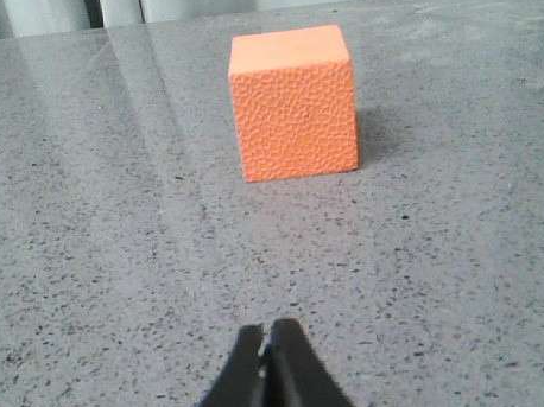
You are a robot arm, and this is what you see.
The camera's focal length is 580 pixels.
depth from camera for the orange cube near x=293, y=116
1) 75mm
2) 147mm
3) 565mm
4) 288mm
4)

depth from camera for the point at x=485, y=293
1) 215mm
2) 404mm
1)

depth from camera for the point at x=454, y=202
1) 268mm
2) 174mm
1)

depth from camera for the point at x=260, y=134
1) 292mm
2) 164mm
1)

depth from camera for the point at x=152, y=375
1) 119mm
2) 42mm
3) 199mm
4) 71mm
3)

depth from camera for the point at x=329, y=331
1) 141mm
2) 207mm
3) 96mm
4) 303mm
2)

